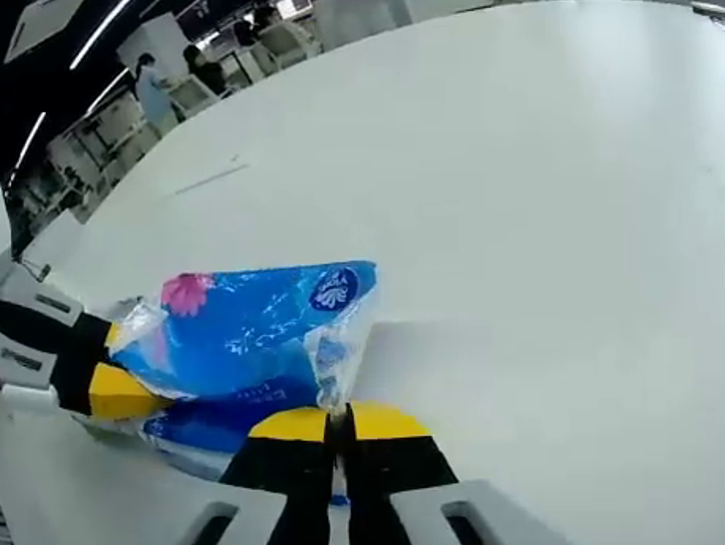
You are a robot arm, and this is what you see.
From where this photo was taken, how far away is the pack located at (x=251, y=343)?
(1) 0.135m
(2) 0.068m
(1)

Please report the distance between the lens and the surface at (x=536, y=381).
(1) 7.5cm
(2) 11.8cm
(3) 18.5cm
(2)

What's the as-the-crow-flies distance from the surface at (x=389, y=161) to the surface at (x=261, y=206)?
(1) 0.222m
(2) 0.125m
(2)

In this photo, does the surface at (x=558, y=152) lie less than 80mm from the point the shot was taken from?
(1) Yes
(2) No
(2)

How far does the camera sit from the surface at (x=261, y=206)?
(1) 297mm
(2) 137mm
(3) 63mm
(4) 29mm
(1)

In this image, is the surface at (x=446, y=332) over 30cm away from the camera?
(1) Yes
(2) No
(2)

